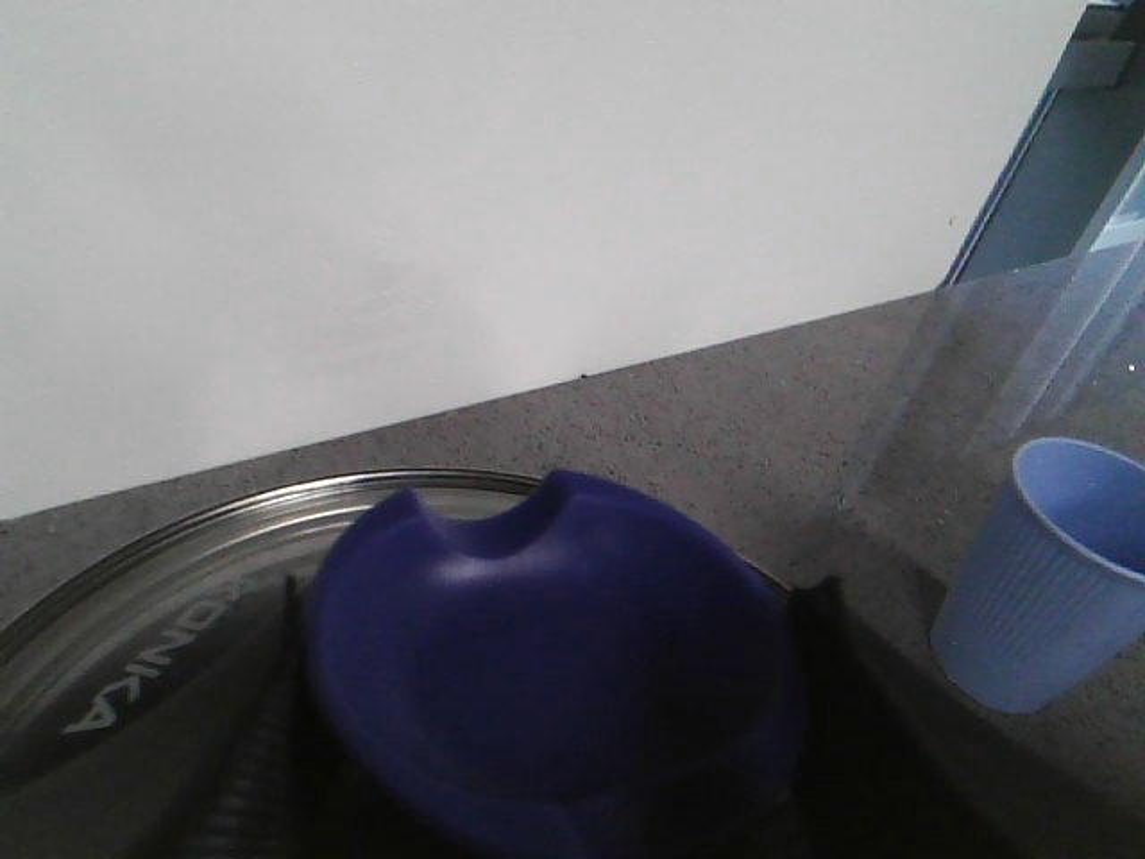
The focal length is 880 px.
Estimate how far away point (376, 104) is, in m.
0.335
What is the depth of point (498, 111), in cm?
36.8
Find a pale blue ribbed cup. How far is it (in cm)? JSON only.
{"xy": [1043, 603], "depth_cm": 34.4}
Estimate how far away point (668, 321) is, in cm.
53.2
